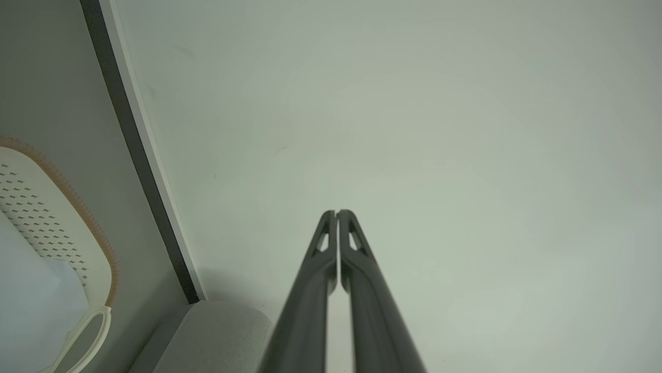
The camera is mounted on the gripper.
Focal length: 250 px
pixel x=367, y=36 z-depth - 48.2 cm
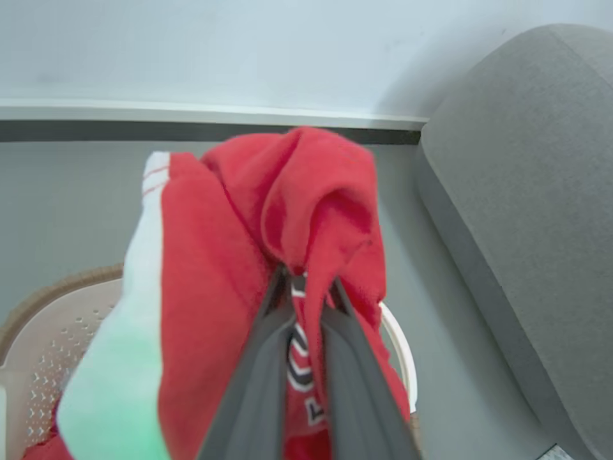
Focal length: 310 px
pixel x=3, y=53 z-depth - 34.0 cm
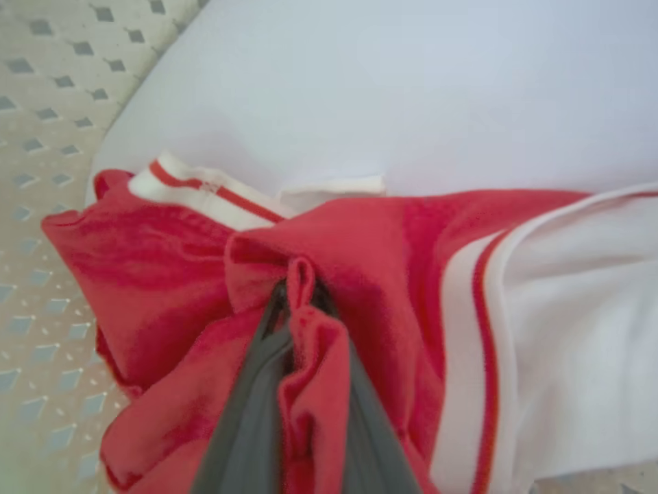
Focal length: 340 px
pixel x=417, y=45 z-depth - 12.1 cm
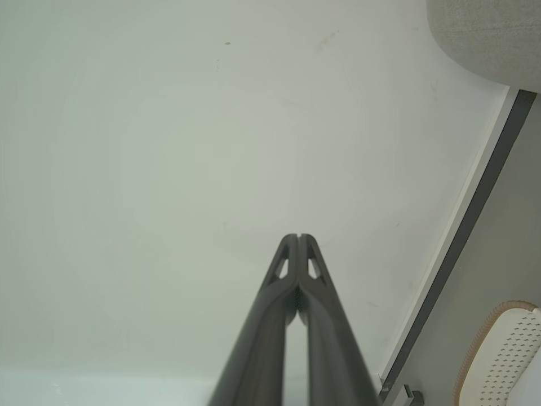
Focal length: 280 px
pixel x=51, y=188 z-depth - 62.0 cm
